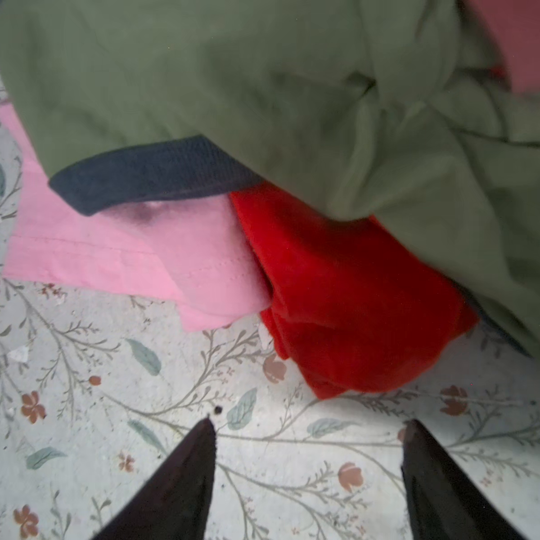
Assuming grippers parked at each side edge of the image and the closer one picks things up, will the right gripper pick up the light pink cloth located at (104, 252)?
no
To set a sponge in the same half of the image as the part of the light pink cloth located at (104, 252), should the robot put it in the left or right half?
left
